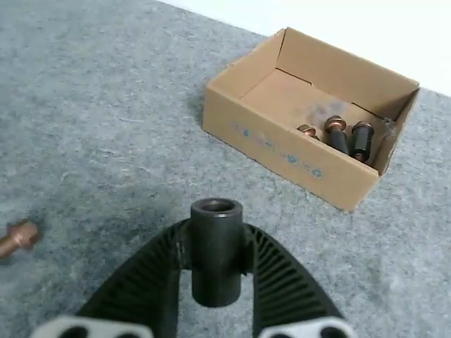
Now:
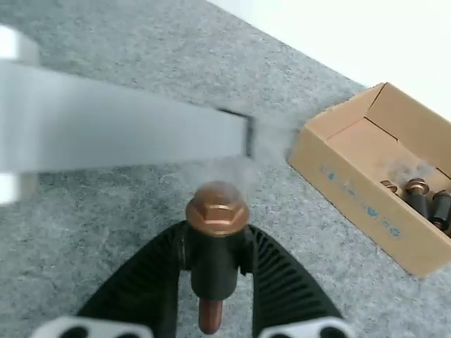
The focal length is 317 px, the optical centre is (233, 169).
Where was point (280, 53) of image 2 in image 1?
[180, 20]
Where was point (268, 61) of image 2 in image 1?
[167, 30]
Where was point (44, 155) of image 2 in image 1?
out of view
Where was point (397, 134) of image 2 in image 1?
[310, 78]
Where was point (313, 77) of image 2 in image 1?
[218, 39]
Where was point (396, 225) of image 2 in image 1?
[316, 166]
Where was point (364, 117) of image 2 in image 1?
[276, 69]
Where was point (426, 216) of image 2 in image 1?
[346, 150]
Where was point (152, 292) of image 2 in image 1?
on the gripper
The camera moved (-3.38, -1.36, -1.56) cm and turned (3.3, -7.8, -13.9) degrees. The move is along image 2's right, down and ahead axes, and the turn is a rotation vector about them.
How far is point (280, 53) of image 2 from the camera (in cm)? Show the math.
Match in image 1: (180, 20)
Lens distortion: small
Corrected for the turn = (180, 20) rotated by (-3.3, 7.8, 13.9) degrees = (258, 39)
Disparity in x = 258 - 280 = -22 px
Pixels from centre = 258 - 233 = 25 px
Depth = (focal length * move right - pixels from centre * move ahead) / disparity = (317 * (-3.38) - 25 * (-1.56)) / (-22) = (-1071.46 - (-39)) / (-22) = -1032.46 / (-22) = 46.9 cm
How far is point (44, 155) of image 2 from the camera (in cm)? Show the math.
Match in image 1: out of view, so can't triangulate
Depth by eye ≈ 7.7 cm
